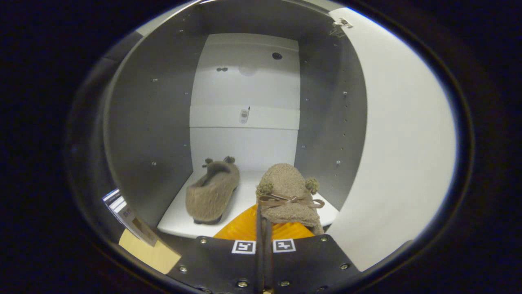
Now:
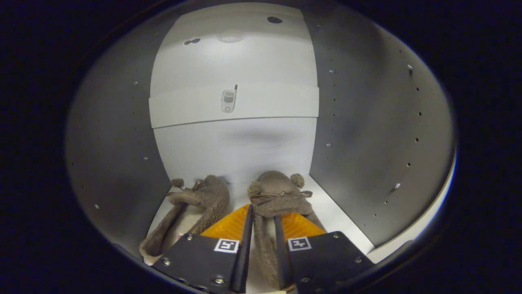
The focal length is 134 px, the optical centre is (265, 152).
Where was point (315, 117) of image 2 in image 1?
[296, 130]
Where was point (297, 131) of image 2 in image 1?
[286, 138]
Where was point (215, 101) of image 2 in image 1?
[235, 115]
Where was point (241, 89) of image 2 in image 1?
[252, 109]
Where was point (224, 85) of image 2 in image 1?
[241, 106]
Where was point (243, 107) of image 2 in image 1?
[252, 120]
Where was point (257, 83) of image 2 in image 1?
[262, 107]
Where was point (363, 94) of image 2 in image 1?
[321, 114]
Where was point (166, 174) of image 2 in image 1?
[191, 161]
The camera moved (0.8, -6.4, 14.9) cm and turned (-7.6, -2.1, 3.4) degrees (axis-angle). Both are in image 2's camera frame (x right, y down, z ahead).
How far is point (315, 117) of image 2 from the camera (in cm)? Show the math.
Same point in image 1: (296, 130)
Lens distortion: too large to triangulate
Depth ≈ 26.6 cm
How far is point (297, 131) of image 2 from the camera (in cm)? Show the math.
Same point in image 1: (286, 138)
Lens distortion: small
Without the rotation = (286, 138) rotated by (7.6, 2.1, -3.4) degrees = (290, 118)
Parallax in y = 118 - 131 = -13 px
Pixels from centre = 118 - 152 = -34 px
Depth = (focal length · move down - pixels from centre · move ahead) / parallax = (134 · (-6.4) - (-34) · 14.9) / (-13) = (-857.6 - (-506.6)) / (-13) = -351 / (-13) = 27.0 cm
